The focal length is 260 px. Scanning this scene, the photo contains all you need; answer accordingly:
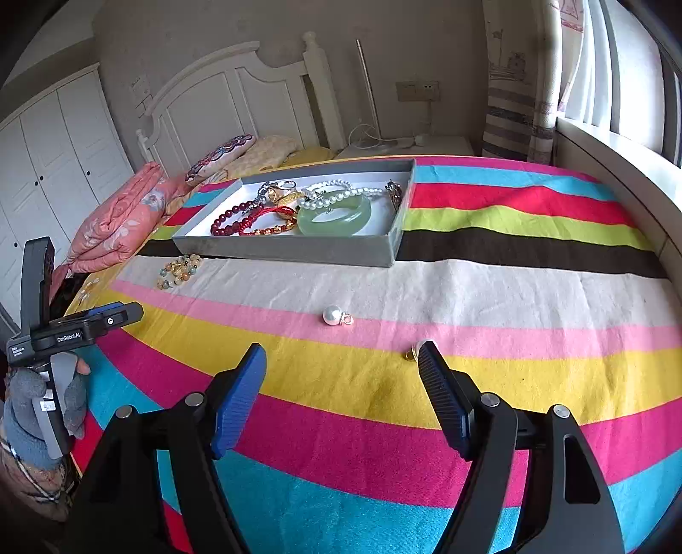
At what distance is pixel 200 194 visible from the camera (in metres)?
0.509

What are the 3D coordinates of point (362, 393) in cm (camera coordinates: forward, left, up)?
(13.9, -1.1, -6.3)

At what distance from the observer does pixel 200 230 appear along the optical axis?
33.5cm

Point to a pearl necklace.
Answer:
(337, 194)

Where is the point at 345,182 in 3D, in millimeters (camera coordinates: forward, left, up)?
(332, -3, 131)

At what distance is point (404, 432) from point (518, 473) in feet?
0.225

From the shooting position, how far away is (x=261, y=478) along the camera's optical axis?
0.109 meters

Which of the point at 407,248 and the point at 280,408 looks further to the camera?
the point at 407,248

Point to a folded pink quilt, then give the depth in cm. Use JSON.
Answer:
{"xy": [124, 217], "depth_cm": 81.8}

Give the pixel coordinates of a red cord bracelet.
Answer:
(267, 222)

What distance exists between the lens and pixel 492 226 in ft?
0.692

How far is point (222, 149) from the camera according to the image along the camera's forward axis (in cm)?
92.4

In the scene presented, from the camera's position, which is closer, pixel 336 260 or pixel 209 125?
pixel 336 260

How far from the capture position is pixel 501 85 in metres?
0.474

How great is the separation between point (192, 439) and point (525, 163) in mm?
476

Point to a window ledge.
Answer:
(618,171)

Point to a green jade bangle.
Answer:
(335,217)

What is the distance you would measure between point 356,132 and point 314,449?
3.569 ft

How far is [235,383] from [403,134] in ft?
3.704

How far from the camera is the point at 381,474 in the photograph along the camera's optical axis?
10.3cm

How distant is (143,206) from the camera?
2.986ft

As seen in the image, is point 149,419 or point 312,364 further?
point 312,364

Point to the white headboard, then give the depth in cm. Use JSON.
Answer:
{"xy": [239, 98], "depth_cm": 98.0}
